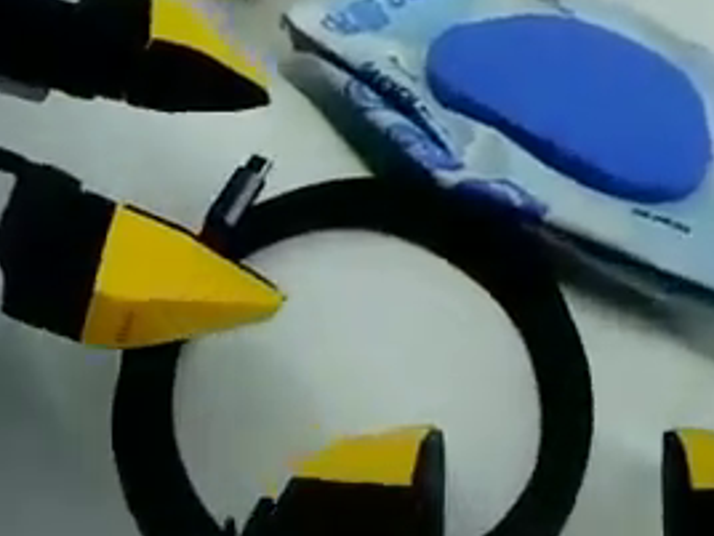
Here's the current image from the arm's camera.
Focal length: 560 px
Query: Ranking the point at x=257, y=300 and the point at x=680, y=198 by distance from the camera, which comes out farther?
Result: The point at x=680, y=198 is more distant.
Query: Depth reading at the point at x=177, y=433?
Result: Maybe 145 millimeters.
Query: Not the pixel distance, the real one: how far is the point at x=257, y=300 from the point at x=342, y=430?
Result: About 39 millimeters apart.
